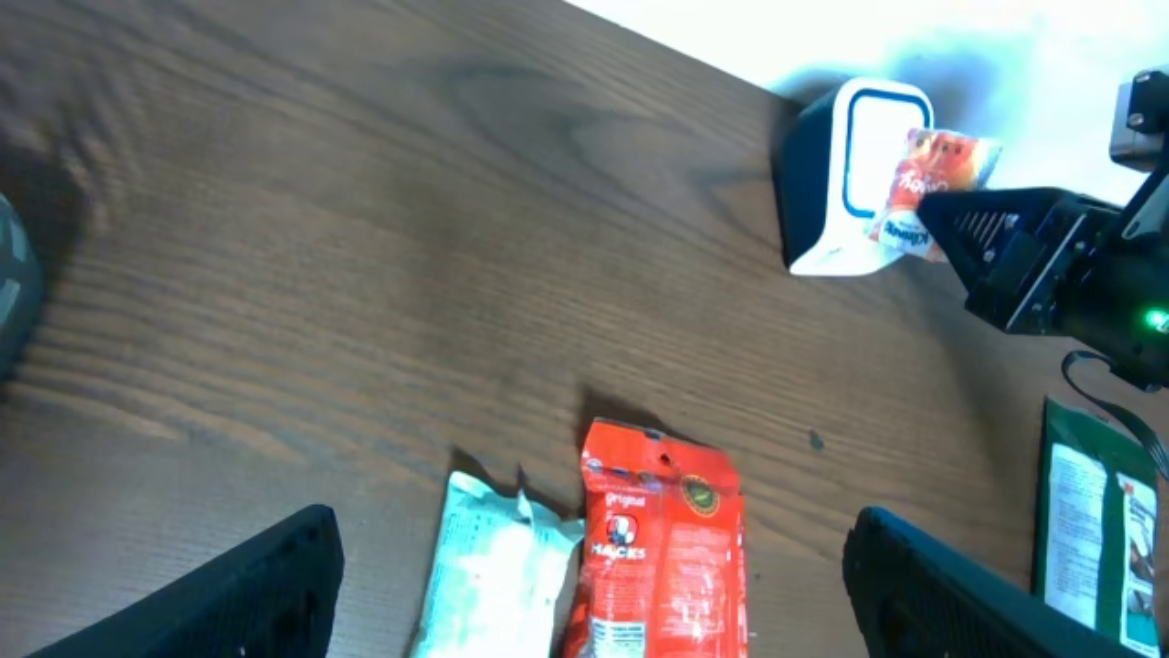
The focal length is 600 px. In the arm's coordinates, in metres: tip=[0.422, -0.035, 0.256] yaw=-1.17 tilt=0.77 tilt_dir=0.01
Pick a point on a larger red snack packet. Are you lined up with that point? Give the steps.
Larger red snack packet: at (660, 605)
Going straight down, the gripper lands at: (422, 493)
Gap right in the image ≈ 0.131 m
Gap up in the image ≈ -0.060 m
Image right, in the arm's axes = (cos(yaw), sin(yaw)) = (cos(-1.17), sin(-1.17)) = (0.390, -0.921)
Image up, in the arm's axes = (-sin(yaw), cos(yaw)) = (0.921, 0.390)
Move = gap right · image right + gap up · image up = 0.131 · (0.390, -0.921) + (-0.060) · (0.921, 0.390) = (-0.004, -0.144) m
New position = tip + move = (0.422, -0.035) + (-0.004, -0.144) = (0.418, -0.179) m
Distance to move = √((-0.004)² + (-0.144)²) = 0.144 m
Lined up (within 0.02 m)? 0.144 ≥ 0.02, so no
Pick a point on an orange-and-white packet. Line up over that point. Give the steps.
Orange-and-white packet: at (947, 163)
Going straight down, the gripper lands at: (422, 493)
Gap right in the image ≈ 0.273 m
Gap up in the image ≈ 0.193 m
Image right, in the arm's axes = (cos(yaw), sin(yaw)) = (cos(-1.17), sin(-1.17)) = (0.390, -0.921)
Image up, in the arm's axes = (-sin(yaw), cos(yaw)) = (0.921, 0.390)
Move = gap right · image right + gap up · image up = 0.273 · (0.390, -0.921) + 0.193 · (0.921, 0.390) = (0.284, -0.176) m
New position = tip + move = (0.422, -0.035) + (0.284, -0.176) = (0.706, -0.211) m
Distance to move = √(0.284² + (-0.176)²) = 0.334 m
Lined up to begin with (within 0.02 m)? 0.334 ≥ 0.02, so no
